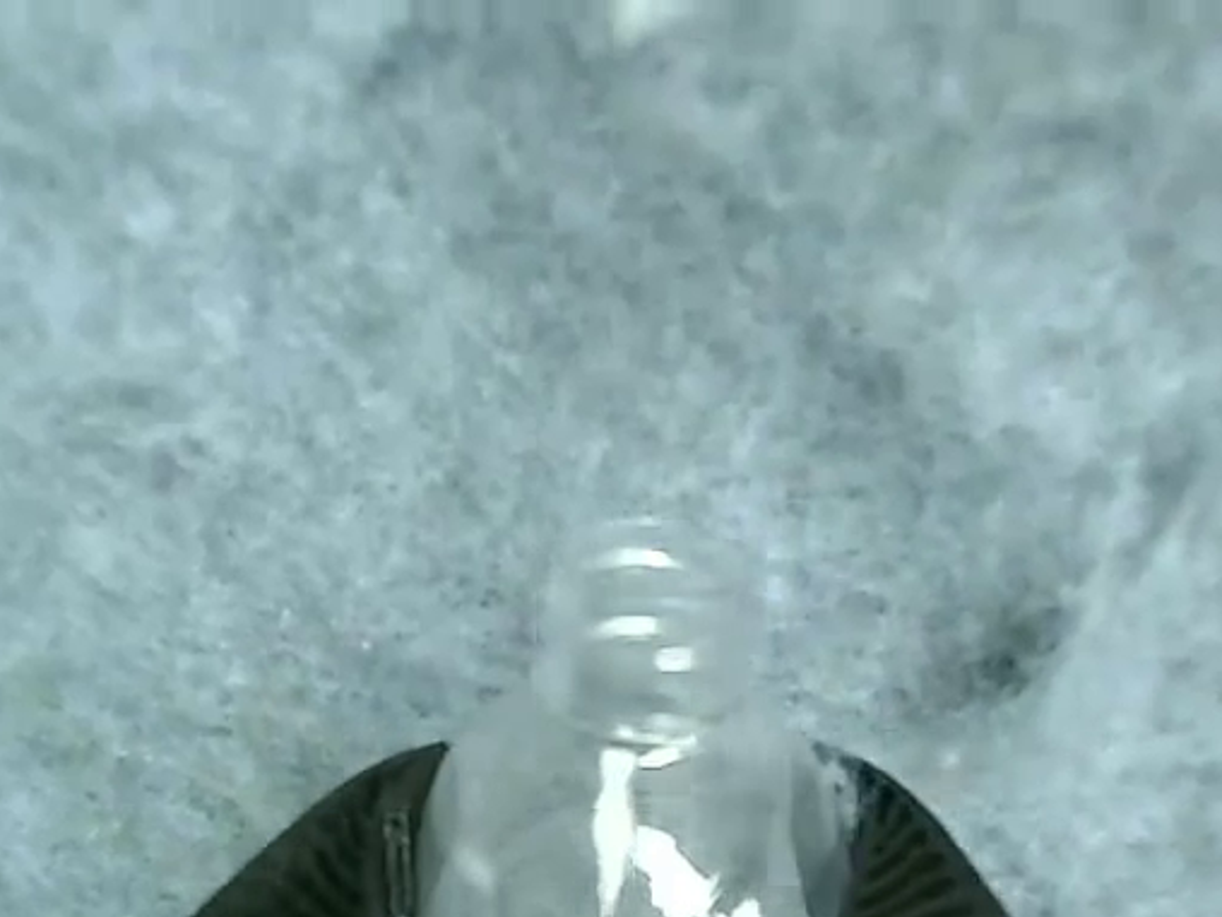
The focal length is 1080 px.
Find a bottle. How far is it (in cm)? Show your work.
Location: (631, 841)
Endpoints: (422, 837), (845, 837)
Apparent size = 845 - 422 = 423 px
Actual size ≈ 4.4 cm
Distance from the camera = focal length × actual size / apparent size = 1080 × 4.4 / 423 = 11.2 cm
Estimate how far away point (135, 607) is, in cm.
12.5
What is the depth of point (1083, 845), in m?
0.134
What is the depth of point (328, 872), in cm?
10.2
